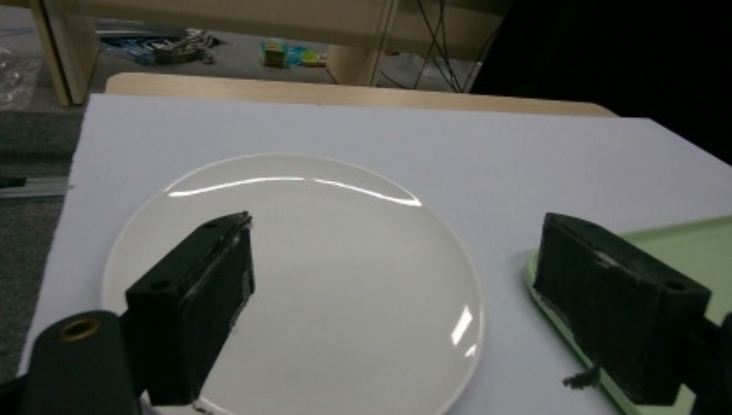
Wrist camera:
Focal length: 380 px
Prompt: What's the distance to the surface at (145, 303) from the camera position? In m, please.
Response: Around 0.062 m.

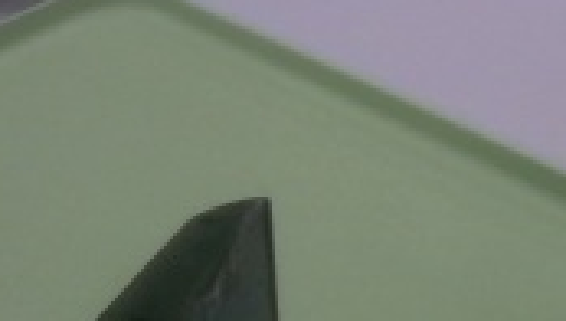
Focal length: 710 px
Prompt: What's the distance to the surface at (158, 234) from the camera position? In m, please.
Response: Around 0.282 m.

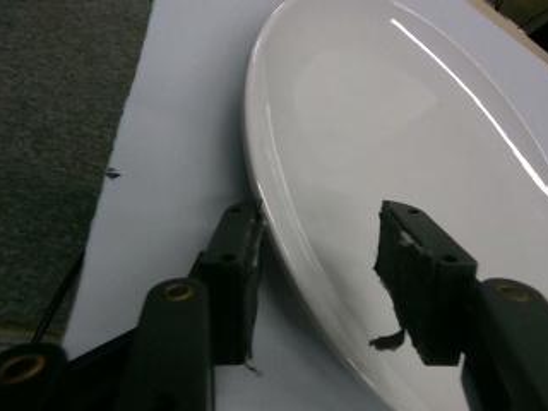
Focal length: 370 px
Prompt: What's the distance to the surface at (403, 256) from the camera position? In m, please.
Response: Around 0.083 m.

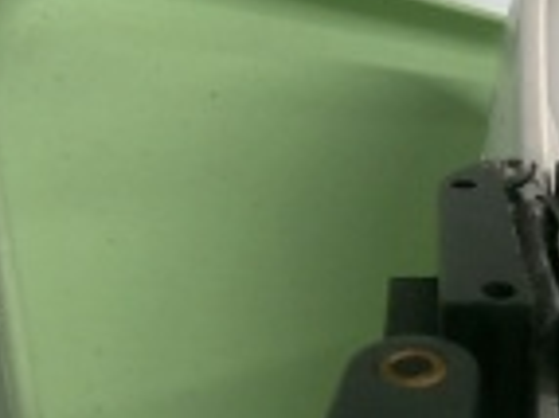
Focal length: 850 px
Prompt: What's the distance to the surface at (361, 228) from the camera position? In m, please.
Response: Around 0.200 m.

